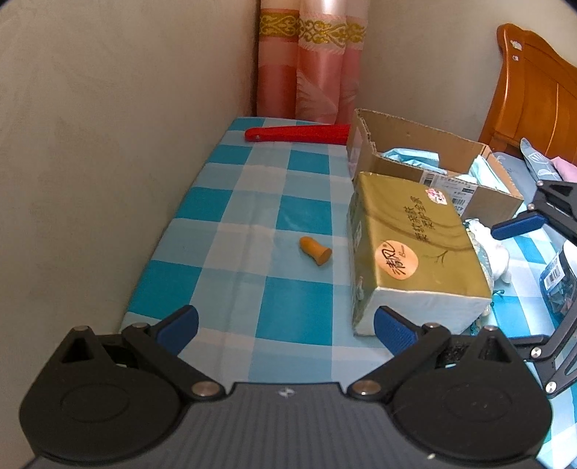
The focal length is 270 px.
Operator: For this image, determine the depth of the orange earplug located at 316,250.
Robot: The depth is 0.239 m.
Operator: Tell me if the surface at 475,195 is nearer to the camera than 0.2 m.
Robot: No
